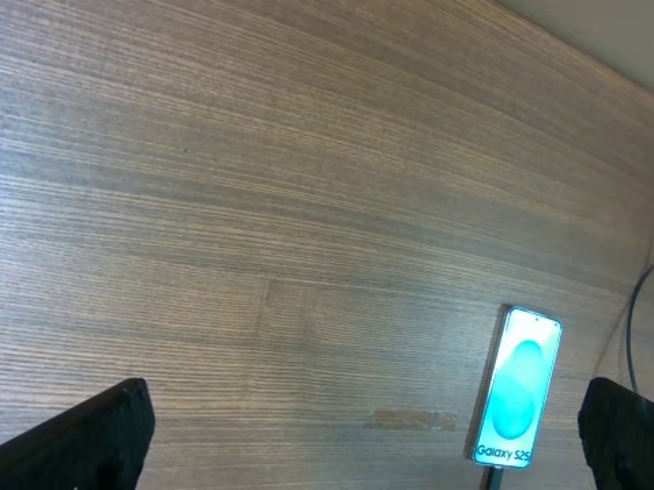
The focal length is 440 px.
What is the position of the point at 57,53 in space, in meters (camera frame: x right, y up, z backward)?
(-0.163, 0.117, -0.284)

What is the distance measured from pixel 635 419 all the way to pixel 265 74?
12.33 inches

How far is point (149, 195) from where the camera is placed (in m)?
0.302

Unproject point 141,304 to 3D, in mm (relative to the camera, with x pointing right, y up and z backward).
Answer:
(-120, -39, -300)

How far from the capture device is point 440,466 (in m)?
0.378

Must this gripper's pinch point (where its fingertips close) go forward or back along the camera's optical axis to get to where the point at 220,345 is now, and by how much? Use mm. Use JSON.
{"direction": "forward", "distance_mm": 222}

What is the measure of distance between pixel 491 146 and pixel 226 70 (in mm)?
236

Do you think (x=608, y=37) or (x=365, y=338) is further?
(x=608, y=37)

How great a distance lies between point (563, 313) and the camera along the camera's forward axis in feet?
1.396

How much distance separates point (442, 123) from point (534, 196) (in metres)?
0.123

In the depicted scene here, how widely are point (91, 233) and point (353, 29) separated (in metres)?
0.241

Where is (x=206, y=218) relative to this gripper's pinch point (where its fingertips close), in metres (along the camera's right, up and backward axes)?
(-0.090, 0.052, -0.219)

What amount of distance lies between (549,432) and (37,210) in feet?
1.541

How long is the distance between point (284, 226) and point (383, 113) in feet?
0.407

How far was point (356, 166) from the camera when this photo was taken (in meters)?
0.350

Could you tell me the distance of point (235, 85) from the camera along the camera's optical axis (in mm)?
319

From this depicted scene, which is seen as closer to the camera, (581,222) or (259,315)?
(259,315)

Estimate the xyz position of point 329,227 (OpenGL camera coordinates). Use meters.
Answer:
(0.002, 0.013, -0.343)

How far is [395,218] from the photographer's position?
1.187 ft

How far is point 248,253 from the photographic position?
323mm

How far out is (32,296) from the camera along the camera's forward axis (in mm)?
281

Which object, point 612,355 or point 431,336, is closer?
point 431,336

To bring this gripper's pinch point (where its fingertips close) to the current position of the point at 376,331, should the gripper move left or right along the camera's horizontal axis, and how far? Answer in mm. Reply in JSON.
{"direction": "right", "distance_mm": 32}

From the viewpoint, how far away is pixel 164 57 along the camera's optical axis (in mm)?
304

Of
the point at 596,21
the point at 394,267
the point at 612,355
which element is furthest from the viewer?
the point at 612,355

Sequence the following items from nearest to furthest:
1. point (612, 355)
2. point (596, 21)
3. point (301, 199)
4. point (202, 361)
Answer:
point (202, 361) < point (301, 199) < point (596, 21) < point (612, 355)

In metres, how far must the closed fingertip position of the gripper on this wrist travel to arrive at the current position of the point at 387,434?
0.296
